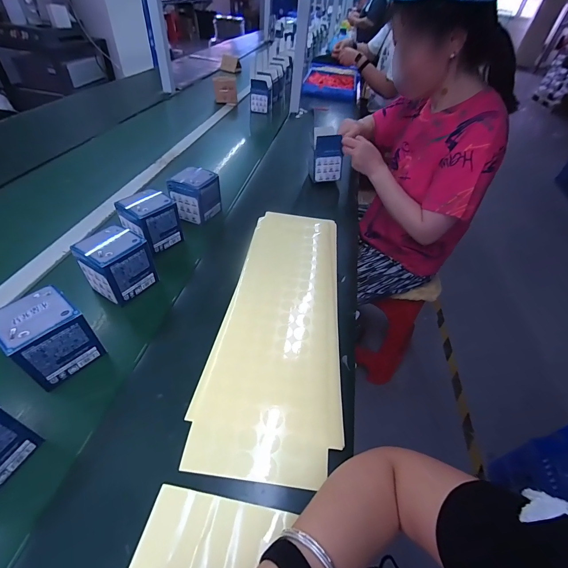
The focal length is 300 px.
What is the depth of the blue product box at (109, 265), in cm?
50.1
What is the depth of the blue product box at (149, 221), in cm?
59.7
